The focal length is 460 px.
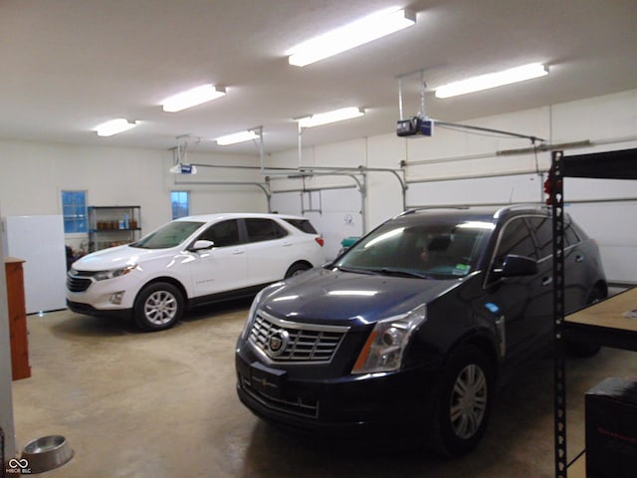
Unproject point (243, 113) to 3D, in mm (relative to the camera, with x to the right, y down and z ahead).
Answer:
(-1132, -1897, 6961)

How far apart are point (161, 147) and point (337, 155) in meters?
3.90

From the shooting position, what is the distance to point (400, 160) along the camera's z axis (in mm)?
8984

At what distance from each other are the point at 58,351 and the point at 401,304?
4.44m

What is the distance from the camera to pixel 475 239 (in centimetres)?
332

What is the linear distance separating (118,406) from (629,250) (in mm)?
6503

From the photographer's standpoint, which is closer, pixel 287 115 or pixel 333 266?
pixel 333 266

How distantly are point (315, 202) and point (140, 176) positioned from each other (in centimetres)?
393

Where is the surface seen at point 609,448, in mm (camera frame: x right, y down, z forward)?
(881, 634, 1397)

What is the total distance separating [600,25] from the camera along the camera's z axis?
3.85 metres

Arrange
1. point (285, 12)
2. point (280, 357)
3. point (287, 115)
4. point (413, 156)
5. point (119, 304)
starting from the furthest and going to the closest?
1. point (413, 156)
2. point (287, 115)
3. point (119, 304)
4. point (285, 12)
5. point (280, 357)

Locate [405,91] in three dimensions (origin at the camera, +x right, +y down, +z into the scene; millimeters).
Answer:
(1107, -1878, 5871)

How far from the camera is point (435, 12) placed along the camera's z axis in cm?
352

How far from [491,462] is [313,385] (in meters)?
1.19

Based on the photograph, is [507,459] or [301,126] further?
[301,126]

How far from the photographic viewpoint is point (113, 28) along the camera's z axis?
11.9 feet

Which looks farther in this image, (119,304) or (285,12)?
(119,304)

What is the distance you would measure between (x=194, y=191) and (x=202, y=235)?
471 cm

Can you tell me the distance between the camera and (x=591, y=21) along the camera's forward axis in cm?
376

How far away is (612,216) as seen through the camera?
21.0 ft

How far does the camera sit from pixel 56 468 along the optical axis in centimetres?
283

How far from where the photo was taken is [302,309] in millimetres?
2787

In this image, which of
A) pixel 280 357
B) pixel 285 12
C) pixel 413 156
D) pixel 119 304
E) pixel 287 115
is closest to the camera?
pixel 280 357
